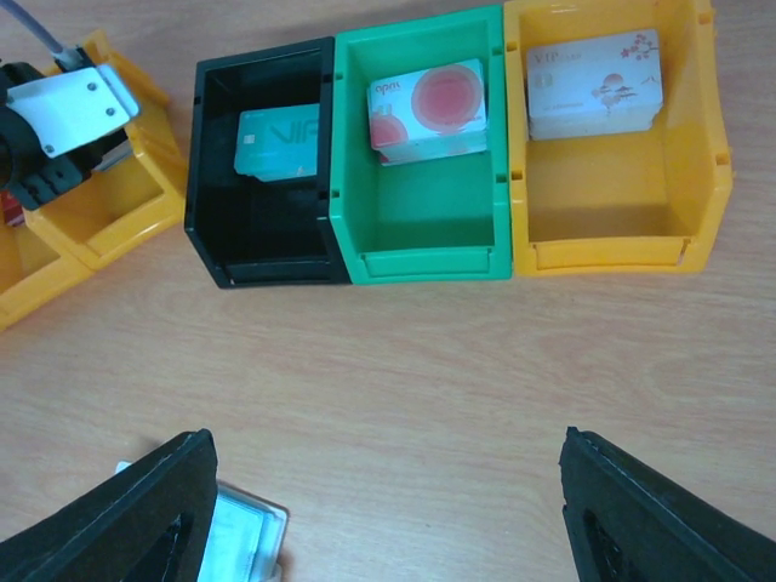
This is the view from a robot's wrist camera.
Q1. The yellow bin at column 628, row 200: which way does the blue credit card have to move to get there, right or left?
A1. right

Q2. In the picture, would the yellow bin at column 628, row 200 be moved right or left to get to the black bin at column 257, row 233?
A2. left

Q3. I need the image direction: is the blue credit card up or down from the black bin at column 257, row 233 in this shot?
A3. up

